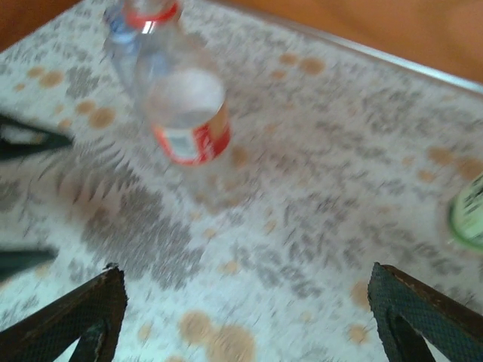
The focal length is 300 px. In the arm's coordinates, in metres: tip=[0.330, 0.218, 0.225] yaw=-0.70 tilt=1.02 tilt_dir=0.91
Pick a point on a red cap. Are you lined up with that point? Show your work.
Red cap: at (136, 20)
Where the gripper would land if it went straight down: (263, 335)
Gap right in the picture ≈ -0.055 m
Gap up in the picture ≈ 0.131 m
Picture right, in the arm's axes = (cos(yaw), sin(yaw)) = (cos(-0.70), sin(-0.70)) = (0.765, -0.644)
Picture up, in the arm's axes = (-sin(yaw), cos(yaw)) = (0.644, 0.765)
Move = gap right · picture right + gap up · picture up = -0.055 · (0.765, -0.644) + 0.131 · (0.644, 0.765) = (0.042, 0.136) m
New position = tip + move = (0.330, 0.218) + (0.042, 0.136) = (0.372, 0.354) m
Distance to move = √(0.042² + 0.136²) = 0.142 m
Lined up (within 0.02 m)? 0.142 ≥ 0.02, so no
